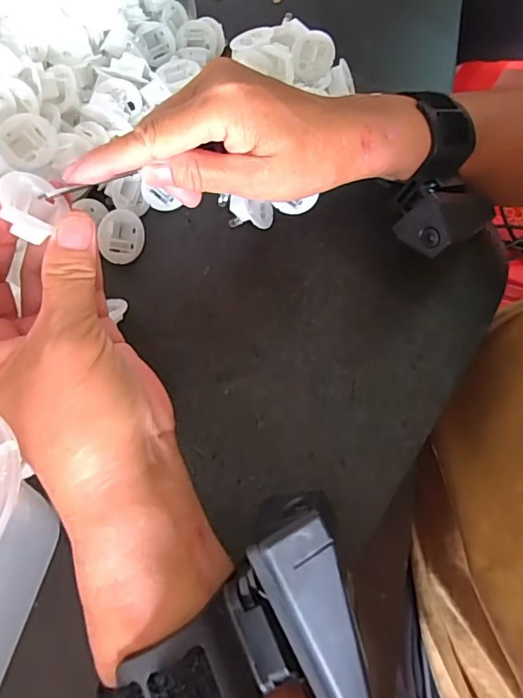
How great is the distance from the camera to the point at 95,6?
11.60 inches

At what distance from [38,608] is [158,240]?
19.5cm

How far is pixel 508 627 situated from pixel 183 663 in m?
0.147

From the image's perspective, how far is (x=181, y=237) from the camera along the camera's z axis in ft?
1.042

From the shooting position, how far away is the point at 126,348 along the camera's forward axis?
0.248m

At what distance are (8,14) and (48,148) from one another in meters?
0.103

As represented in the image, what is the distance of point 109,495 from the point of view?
7.80 inches

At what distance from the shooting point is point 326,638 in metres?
0.209

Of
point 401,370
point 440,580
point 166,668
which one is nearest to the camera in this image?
point 166,668

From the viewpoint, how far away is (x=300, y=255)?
1.033 ft

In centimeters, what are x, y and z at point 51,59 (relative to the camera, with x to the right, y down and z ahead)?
(-14.3, -19.6, 29.9)

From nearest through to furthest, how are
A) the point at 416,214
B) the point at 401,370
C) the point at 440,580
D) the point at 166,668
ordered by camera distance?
the point at 166,668 → the point at 416,214 → the point at 401,370 → the point at 440,580

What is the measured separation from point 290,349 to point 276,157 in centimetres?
11.8

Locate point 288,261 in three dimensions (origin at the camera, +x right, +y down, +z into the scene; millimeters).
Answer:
(17, -60, 314)

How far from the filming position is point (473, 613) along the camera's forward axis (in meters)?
0.330

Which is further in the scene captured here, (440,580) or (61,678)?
(440,580)

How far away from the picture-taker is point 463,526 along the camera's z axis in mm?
309

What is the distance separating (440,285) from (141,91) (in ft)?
0.783

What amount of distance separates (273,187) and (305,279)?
0.089 m

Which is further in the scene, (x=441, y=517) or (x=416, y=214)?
(x=441, y=517)

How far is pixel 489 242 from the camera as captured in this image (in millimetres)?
329

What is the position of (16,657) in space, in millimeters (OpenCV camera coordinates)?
(-109, 128, 266)
